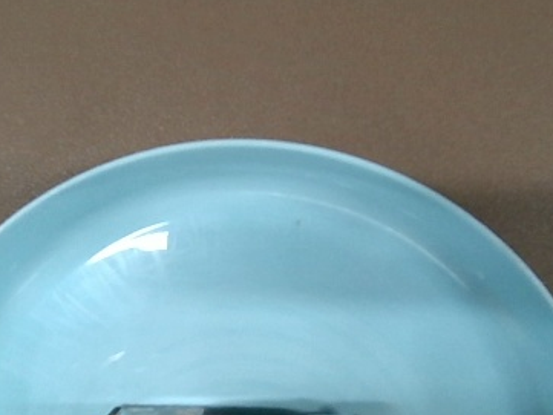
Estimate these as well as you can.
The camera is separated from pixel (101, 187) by 15 centimetres.
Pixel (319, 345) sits 15 centimetres from the camera.
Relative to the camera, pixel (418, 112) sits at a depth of 16 centimetres.
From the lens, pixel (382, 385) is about 15 centimetres away.
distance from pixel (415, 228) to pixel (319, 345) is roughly 4 centimetres
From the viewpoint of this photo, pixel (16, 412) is 15 centimetres away.
